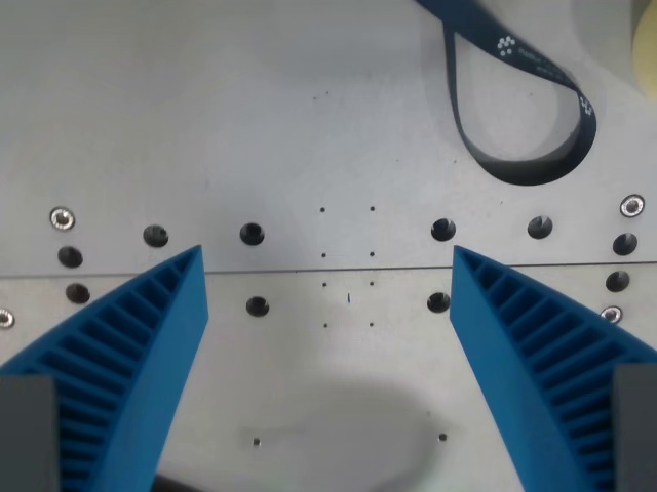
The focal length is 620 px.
Operator: Which is the more faraway one, the point at <282, 438> or the point at <248, 185>?
Robot: The point at <282, 438>
Operator: Depth reading at the point at <149, 156>? Say it as you would aloud.
Robot: Forty-three centimetres
Operator: What's the range from the camera to the point at <304, 193>? Say it as you would aloud.
Robot: Forty-four centimetres
Operator: How much distance separates the camera from the point at <255, 273>? Say it as you would aloud.
Robot: Forty-seven centimetres
Operator: What distance separates the point at <140, 247> from the camera? Say it as you would aloud.
Robot: Forty-six centimetres
